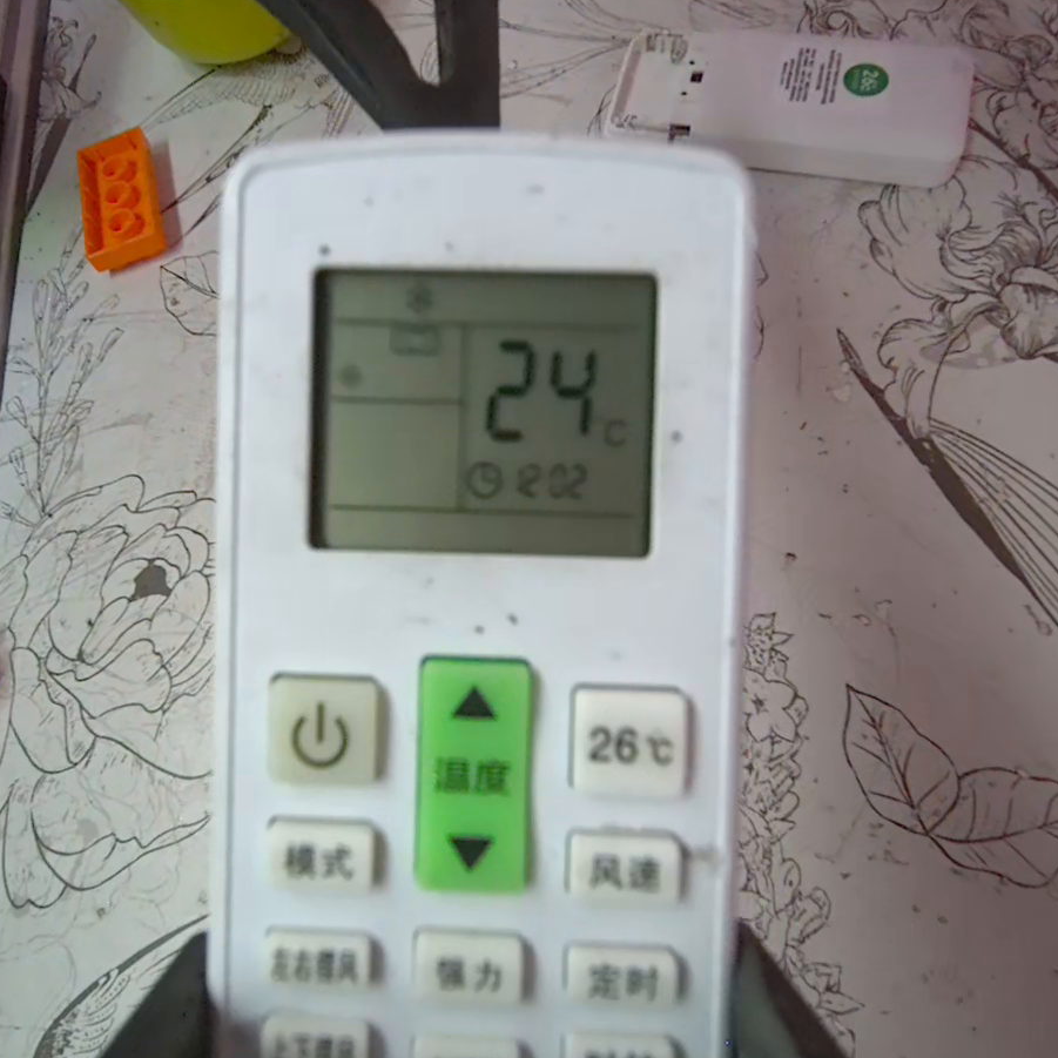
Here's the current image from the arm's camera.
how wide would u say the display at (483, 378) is 3.4 centimeters.
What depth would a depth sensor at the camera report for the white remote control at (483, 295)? 8.0 centimeters.
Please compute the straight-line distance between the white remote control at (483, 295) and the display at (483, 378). 0.8 centimeters.
